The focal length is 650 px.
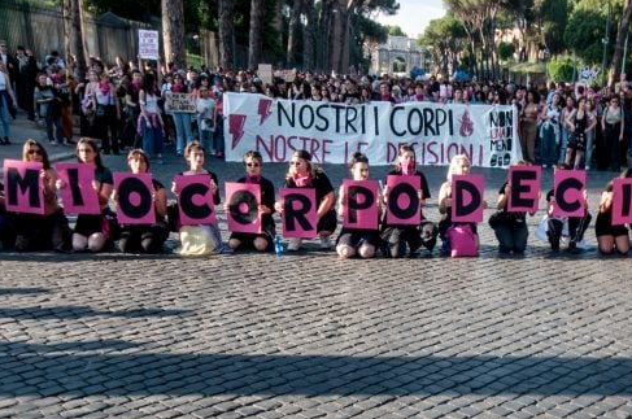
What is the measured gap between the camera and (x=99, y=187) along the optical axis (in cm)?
721

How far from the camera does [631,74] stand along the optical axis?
220 feet

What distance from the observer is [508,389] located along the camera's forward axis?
4.25m

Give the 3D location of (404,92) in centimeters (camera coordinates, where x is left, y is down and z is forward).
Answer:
(-274, -363, 1979)

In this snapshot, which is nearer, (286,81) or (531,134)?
(531,134)

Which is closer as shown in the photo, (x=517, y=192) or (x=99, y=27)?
(x=517, y=192)

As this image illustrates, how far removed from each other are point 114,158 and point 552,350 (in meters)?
10.3

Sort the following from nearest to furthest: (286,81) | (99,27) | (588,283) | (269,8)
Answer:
1. (588,283)
2. (286,81)
3. (99,27)
4. (269,8)

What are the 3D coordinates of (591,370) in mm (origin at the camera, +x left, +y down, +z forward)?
(-1910, 1110, 4556)

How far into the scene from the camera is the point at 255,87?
15.4 metres

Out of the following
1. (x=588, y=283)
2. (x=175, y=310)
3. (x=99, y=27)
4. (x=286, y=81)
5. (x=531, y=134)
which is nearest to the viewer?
(x=175, y=310)

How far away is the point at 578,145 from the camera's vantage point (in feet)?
45.0

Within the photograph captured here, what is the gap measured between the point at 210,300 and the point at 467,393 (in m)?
2.47

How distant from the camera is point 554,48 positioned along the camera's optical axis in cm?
7633

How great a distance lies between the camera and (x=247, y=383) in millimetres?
4227

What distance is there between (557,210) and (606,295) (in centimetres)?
169

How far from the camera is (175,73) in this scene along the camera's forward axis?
1505 cm

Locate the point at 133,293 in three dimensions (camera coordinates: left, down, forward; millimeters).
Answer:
(1624, 740, 5843)

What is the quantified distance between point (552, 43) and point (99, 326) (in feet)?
259

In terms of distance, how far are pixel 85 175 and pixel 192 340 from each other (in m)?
3.03

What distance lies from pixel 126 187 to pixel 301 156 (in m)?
1.95

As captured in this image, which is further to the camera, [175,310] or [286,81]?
[286,81]

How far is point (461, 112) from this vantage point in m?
12.6
